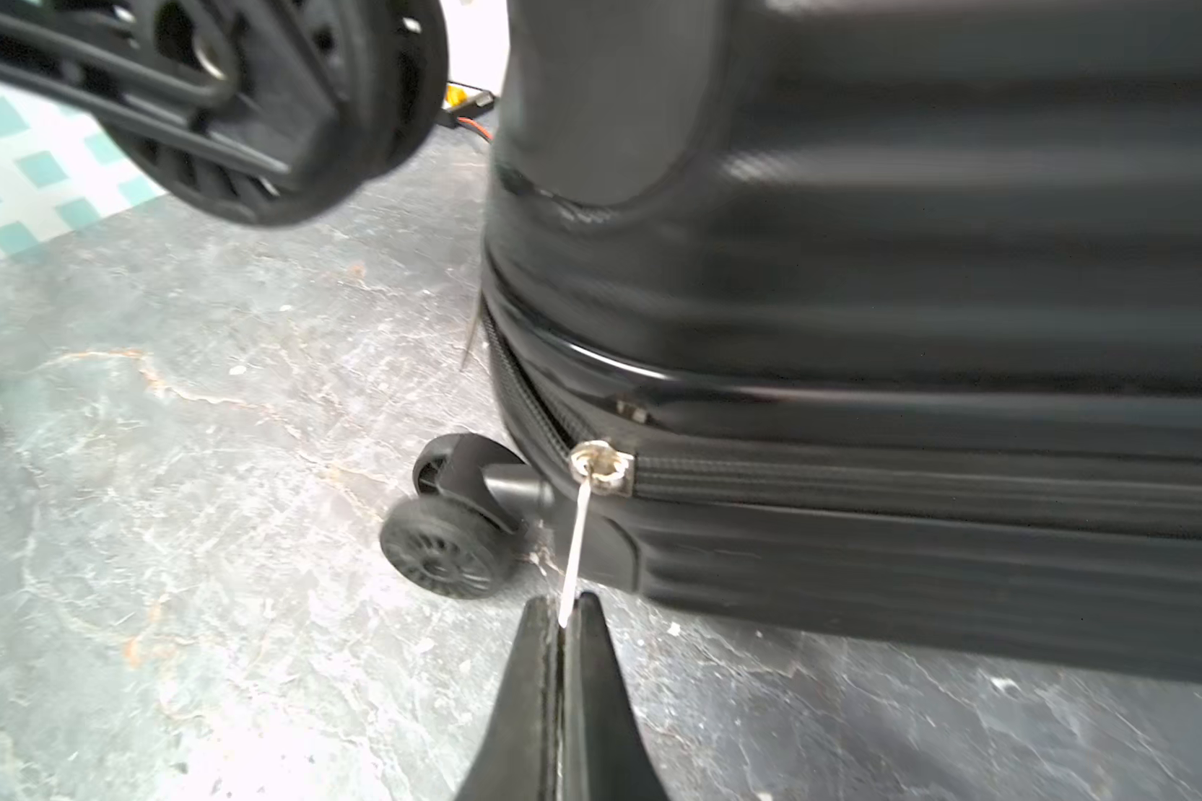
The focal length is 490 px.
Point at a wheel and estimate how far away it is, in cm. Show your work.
Pixel: (442, 544)
Edge pixels: (387, 518), (506, 577)
Span in pixels = √((506 − 387)² + (577 − 518)²) = 133 px
Real span ≈ 5.2 cm
Distance from the camera = focal length × real span / span in pixels = 490 × 5.2 / 133 = 19.2 cm
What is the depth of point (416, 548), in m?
0.19
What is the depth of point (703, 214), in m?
0.07
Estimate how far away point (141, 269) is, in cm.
43.4
